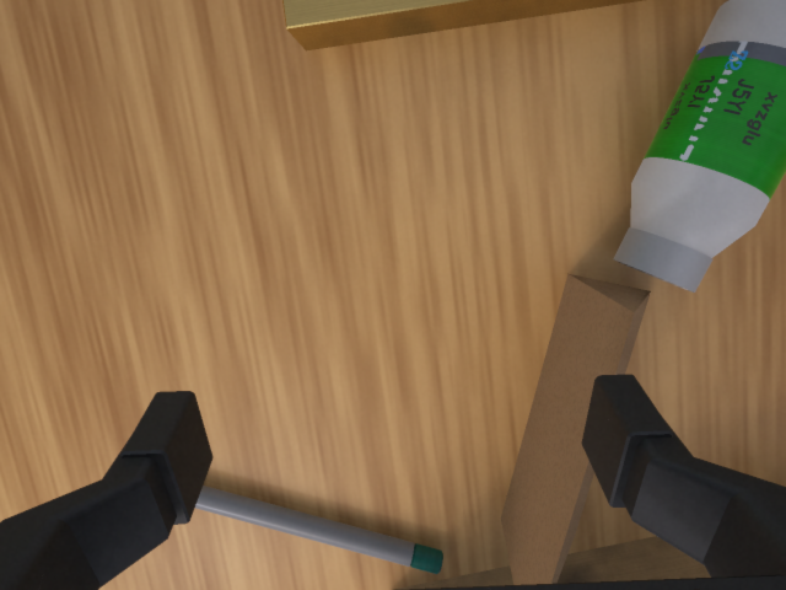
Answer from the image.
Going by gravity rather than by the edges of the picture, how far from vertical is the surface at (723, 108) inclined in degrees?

55

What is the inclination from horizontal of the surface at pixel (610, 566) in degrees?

90

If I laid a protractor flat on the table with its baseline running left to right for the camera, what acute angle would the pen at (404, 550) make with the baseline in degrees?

14

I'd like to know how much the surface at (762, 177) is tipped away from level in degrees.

22

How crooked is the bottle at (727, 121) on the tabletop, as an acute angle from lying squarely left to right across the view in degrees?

68

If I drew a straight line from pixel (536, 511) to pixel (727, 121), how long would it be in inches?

5.8

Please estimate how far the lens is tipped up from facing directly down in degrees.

12

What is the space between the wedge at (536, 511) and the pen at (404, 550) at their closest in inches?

1.2

